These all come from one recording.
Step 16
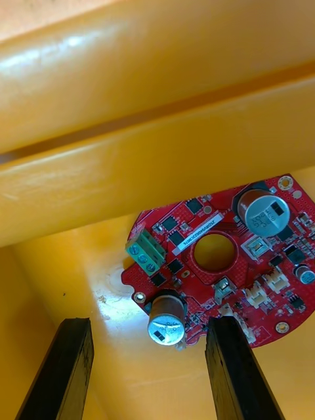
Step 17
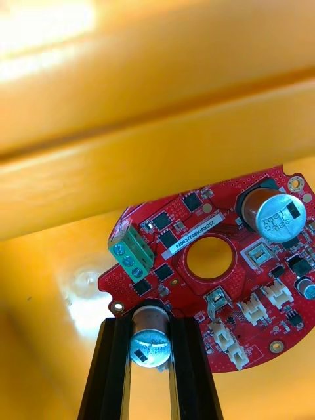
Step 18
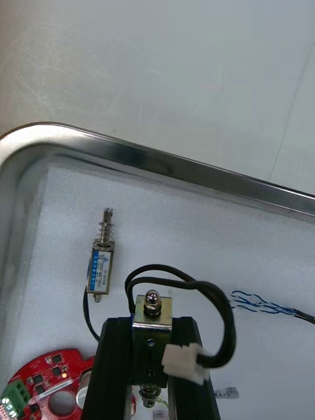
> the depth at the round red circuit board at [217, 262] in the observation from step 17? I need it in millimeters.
110 mm.
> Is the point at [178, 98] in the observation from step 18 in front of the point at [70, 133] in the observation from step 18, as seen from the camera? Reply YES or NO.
NO.
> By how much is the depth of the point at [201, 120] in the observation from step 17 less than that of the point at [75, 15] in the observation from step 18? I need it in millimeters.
97 mm.
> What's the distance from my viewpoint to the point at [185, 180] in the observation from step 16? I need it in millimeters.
46 mm.
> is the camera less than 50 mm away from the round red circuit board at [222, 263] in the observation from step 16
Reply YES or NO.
NO.
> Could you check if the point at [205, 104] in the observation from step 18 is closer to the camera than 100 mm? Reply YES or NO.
NO.
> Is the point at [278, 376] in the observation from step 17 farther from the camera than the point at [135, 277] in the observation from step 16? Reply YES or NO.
YES.
